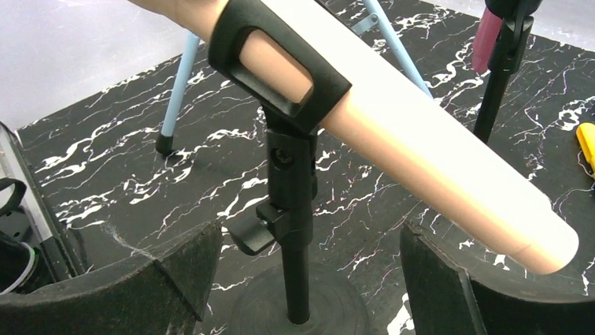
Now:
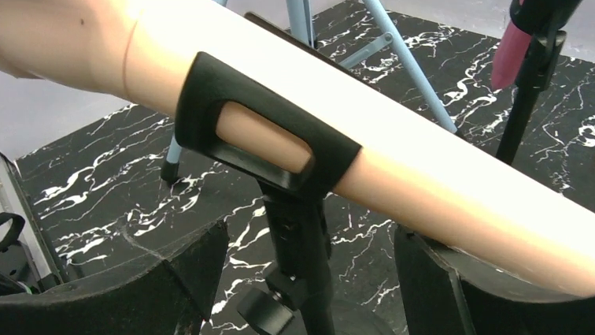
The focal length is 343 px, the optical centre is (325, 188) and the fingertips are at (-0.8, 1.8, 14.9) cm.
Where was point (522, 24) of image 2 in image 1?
[494, 8]
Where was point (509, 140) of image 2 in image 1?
[485, 119]
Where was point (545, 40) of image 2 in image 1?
[513, 25]
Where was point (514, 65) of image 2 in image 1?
[488, 48]
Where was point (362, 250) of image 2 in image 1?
[342, 221]
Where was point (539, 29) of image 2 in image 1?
[510, 14]
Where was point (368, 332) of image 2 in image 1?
[339, 293]
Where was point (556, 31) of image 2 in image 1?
[524, 17]
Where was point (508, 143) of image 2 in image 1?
[482, 124]
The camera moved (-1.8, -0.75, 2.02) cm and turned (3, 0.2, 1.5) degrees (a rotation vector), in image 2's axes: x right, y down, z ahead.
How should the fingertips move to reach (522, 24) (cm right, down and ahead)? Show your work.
Match in image 1: (494, 8)
Lens distortion: small
With the camera's turn undone = (494, 8) rotated by (-3, -0.2, -1.5) degrees = (484, 26)
Disparity in x = 484 - 522 = -38 px
Pixels from centre = 484 - 325 = 159 px
Depth = (focal length · move right - pixels from centre · move ahead) / disparity = (343 · (-1.8) - 159 · 2.02) / (-38) = (-617.4 - 321.18) / (-38) = -938.58 / (-38) = 24.7 cm
Right of the camera ≈ 14.4 cm
Down from the camera ≈ -12.0 cm
From the fingertips = (right, down, depth) - fingertips = (14.4, -12.0, 24.7) - (-0.8, 1.8, 14.9) = (15.2, -13.8, 9.8) cm
Is that point where the fingertips would close? no
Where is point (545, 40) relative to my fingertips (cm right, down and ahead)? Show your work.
Match in image 1: (513, 25)
Lens distortion: small
With the camera's turn undone = (513, 25) rotated by (-3, -0.2, -1.5) degrees = (503, 42)
Disparity in x = 503 - 545 = -42 px
Pixels from centre = 503 - 325 = 178 px
Depth = (focal length · move right - pixels from centre · move ahead) / disparity = (343 · (-1.8) - 178 · 2.02) / (-42) = (-617.4 - 359.56) / (-42) = -976.96 / (-42) = 23.3 cm
Right of the camera ≈ 15.2 cm
Down from the camera ≈ -10.2 cm
From the fingertips = (right, down, depth) - fingertips = (15.2, -10.2, 23.3) - (-0.8, 1.8, 14.9) = (16.0, -12.0, 8.4) cm
Is that point where the fingertips would close? no
